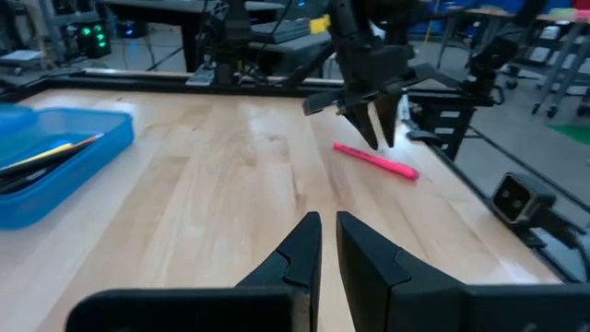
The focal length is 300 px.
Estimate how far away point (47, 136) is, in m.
0.423
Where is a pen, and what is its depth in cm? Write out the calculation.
Pixel: (377, 159)
Opposite edges: (334, 143), (419, 177)
Size in the image = sqrt((419 - 334)^2 + (177 - 143)^2) = 92 px
Physical size ≈ 13.7 cm
Depth = focal length * physical size / size in the image = 300 * 13.7 / 92 = 44.7 cm
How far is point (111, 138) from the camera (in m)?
0.384
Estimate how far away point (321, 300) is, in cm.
23.8
